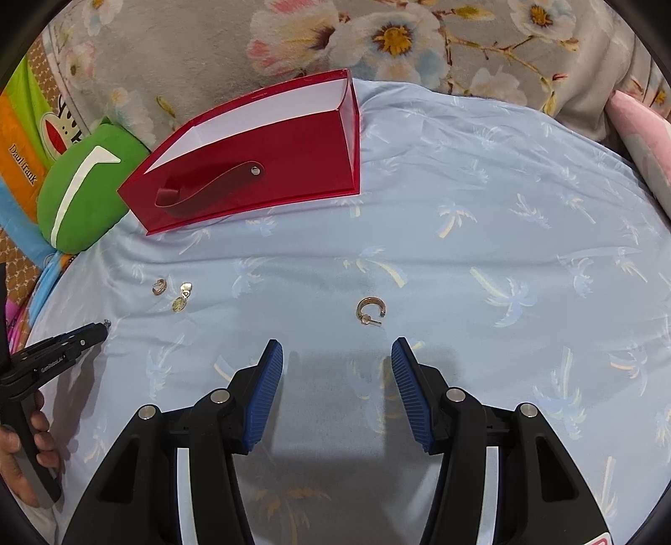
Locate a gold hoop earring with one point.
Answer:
(370, 311)

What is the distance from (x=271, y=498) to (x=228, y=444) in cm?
6.8

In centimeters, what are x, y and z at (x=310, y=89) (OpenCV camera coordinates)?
(-4.6, -32.8, 35.5)

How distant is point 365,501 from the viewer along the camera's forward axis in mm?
87

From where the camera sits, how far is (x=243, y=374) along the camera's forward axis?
3.65 inches

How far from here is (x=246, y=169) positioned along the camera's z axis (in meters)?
0.235

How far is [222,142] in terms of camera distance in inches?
8.29

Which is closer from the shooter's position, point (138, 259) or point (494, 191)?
point (494, 191)

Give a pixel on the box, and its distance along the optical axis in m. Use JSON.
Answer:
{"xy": [269, 168], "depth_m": 0.238}

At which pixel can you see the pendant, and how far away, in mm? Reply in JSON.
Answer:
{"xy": [181, 300], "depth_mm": 199}

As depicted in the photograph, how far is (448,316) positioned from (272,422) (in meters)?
0.118

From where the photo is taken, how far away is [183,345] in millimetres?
166

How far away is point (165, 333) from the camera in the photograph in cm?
17.8

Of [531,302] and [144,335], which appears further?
[144,335]

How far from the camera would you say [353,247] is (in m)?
0.201

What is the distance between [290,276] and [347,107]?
19.5 centimetres

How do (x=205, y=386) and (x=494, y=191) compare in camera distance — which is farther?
(x=494, y=191)

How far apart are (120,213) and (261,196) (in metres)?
0.449

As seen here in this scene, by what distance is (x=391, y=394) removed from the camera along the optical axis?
0.123 metres

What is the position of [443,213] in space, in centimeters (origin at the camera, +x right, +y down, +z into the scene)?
(9.5, -6.1, 21.3)
